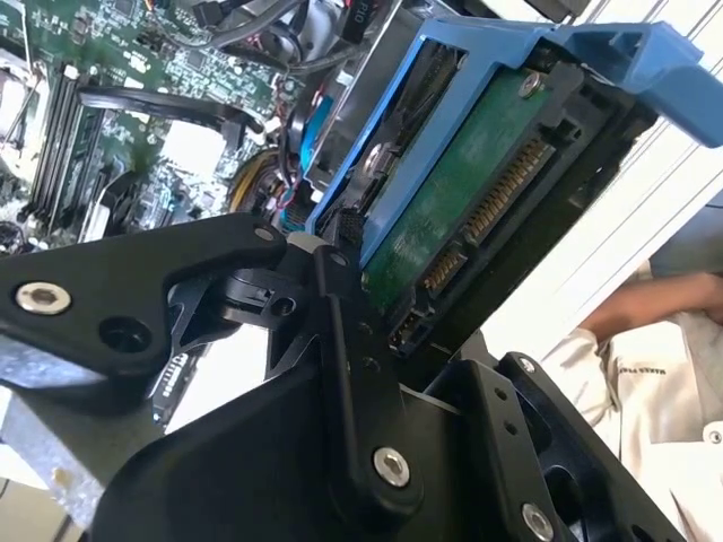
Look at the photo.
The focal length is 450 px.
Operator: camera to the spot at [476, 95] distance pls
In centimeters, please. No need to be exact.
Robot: Somewhere near 11 centimeters.
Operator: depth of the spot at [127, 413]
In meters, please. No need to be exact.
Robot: Its depth is about 0.06 meters.
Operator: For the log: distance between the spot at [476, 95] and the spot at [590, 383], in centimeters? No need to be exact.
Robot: Estimated: 60 centimeters.
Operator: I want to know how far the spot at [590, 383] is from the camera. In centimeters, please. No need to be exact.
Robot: 60 centimeters, roughly.
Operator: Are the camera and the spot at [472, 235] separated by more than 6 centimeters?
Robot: yes
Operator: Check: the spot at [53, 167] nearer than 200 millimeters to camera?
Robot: no
